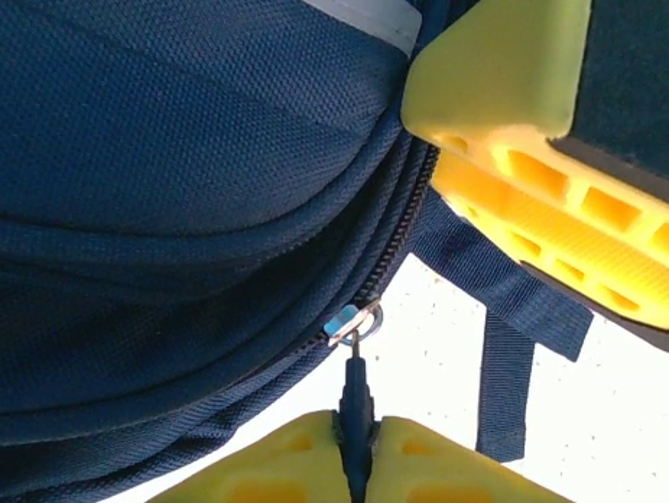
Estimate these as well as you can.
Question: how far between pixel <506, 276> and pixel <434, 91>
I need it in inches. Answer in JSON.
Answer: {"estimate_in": 5.6}

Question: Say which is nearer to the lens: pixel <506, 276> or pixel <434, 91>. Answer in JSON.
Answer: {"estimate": "pixel <434, 91>"}

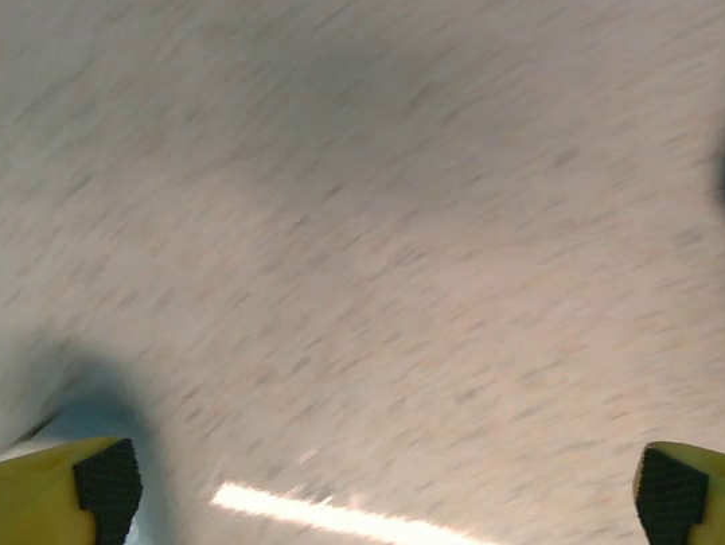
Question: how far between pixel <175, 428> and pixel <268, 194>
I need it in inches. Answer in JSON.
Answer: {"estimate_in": 3.8}

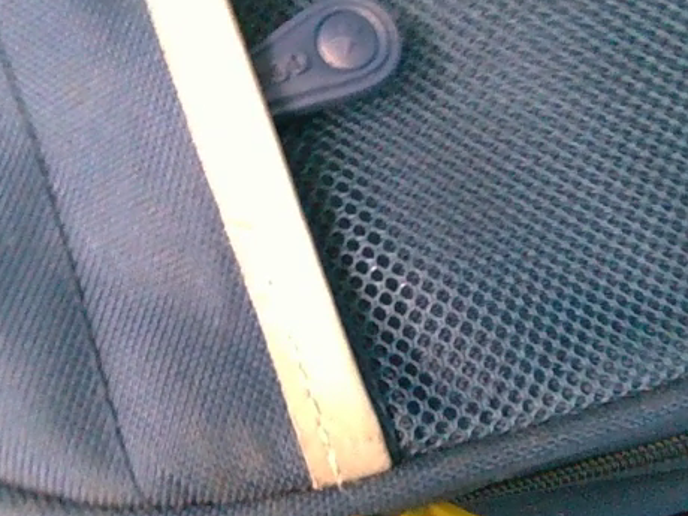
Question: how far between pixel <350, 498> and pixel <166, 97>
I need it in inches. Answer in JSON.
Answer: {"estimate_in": 2.4}

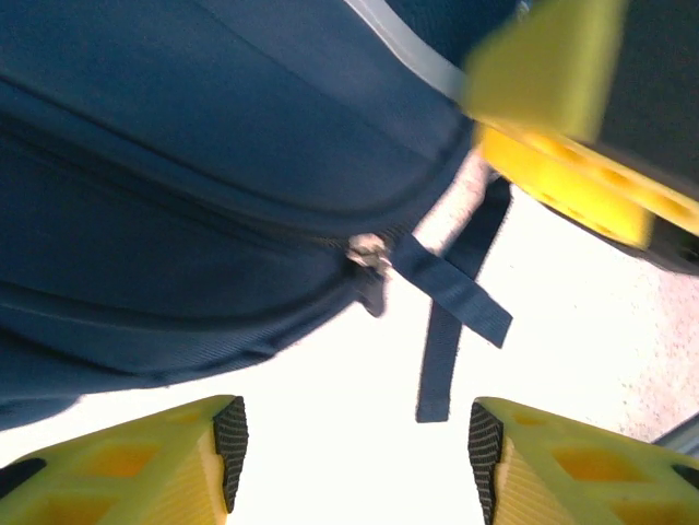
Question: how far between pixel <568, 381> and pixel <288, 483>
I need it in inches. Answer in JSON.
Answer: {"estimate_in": 9.2}

